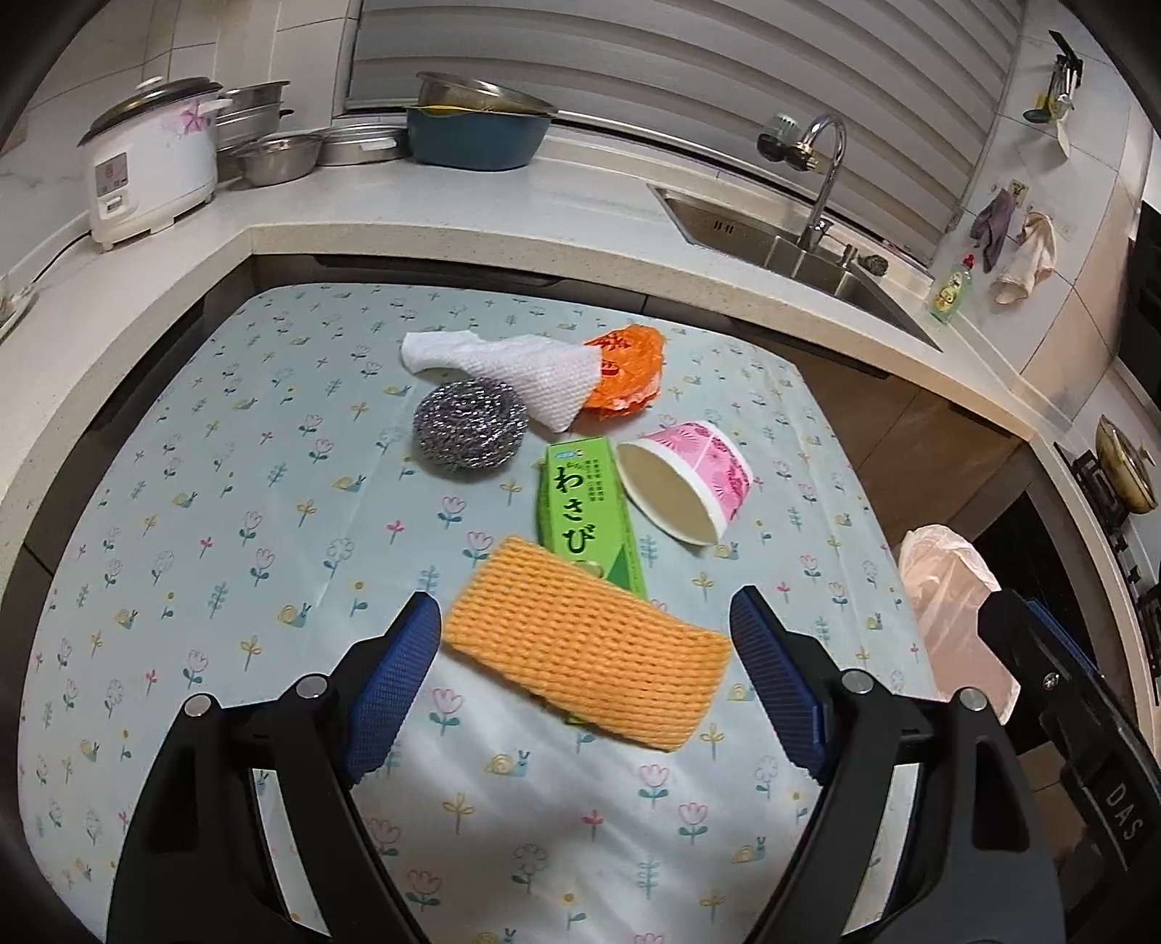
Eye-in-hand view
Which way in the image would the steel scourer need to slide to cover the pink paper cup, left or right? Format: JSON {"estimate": "right"}
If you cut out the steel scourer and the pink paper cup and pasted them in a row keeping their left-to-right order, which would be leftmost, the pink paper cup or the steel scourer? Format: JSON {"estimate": "the steel scourer"}
